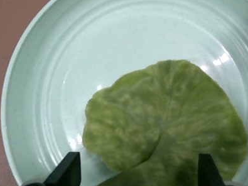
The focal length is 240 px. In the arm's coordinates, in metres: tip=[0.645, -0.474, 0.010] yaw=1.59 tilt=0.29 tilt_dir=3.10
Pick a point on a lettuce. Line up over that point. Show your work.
Lettuce: pixel (165, 131)
Where the gripper would land: (139, 168)
Gap right in the picture ~ 0.018 m
Gap up in the picture ~ 0.025 m
Picture right, in the arm's axes = (cos(yaw), sin(yaw)) = (cos(1.59), sin(1.59)) = (-0.019, 1.000)
Picture up, in the arm's axes = (-sin(yaw), cos(yaw)) = (-1.000, -0.019)
Move = gap right * picture right + gap up * picture up = 0.018 * (-0.019, 1.000) + 0.025 * (-1.000, -0.019) = (-0.025, 0.018) m
New position = tip + move = (0.645, -0.474) + (-0.025, 0.018) = (0.620, -0.456) m
Length of the move = sqrt((-0.025)**2 + 0.018**2) = 0.031 m
Lined up before moving (within 0.02 m)? 0.031 >= 0.02, so no
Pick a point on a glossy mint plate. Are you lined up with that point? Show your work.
Glossy mint plate: pixel (140, 11)
Where the gripper would land: (139, 168)
Gap right in the picture ~ 0.001 m
Gap up in the picture ~ 0.118 m
Picture right, in the arm's axes = (cos(yaw), sin(yaw)) = (cos(1.59), sin(1.59)) = (-0.019, 1.000)
Picture up, in the arm's axes = (-sin(yaw), cos(yaw)) = (-1.000, -0.019)
Move = gap right * picture right + gap up * picture up = 0.001 * (-0.019, 1.000) + 0.118 * (-1.000, -0.019) = (-0.118, -0.001) m
New position = tip + move = (0.645, -0.474) + (-0.118, -0.001) = (0.527, -0.475) m
Length of the move = sqrt((-0.118)**2 + (-0.001)**2) = 0.118 m
Lined up (within 0.02 m)? 0.118 >= 0.02, so no
